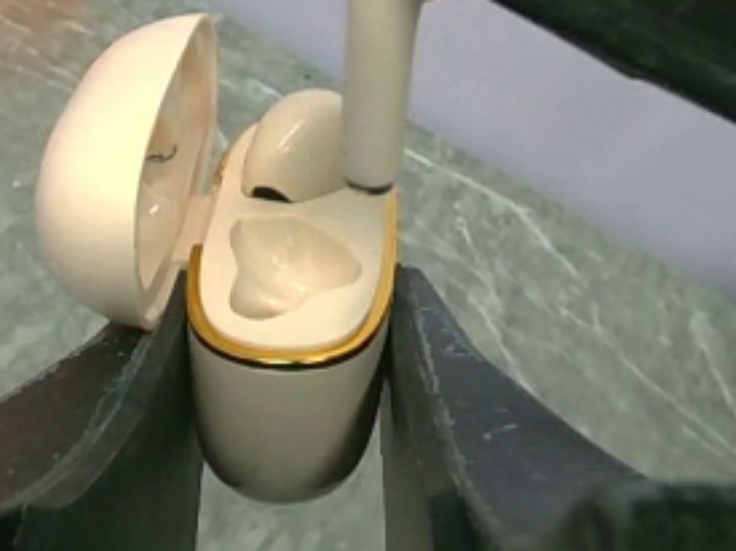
In terms of distance from the camera, does the point at (105,76) exceed the point at (475,239)? Return a boolean.
False
The point at (362,437) or the point at (587,271): which one is farther away from the camera?
The point at (587,271)
What depth does the camera see the point at (697,450) at (millimeters)? A rough figure will do. Spell it out.
Five hundred seventy-one millimetres
Say the depth of the point at (531,244). (Unit: millimeters) A rough figure will do. Spell it out.
Six hundred seventy millimetres
Has the point at (290,60) got more than 530 millimetres of space between it and the camera? Return a boolean.
True
Checking: how far is the point at (531,244) from the point at (587,271) (millimeters)? A rough figure will do. Spell it out.
Thirty-nine millimetres
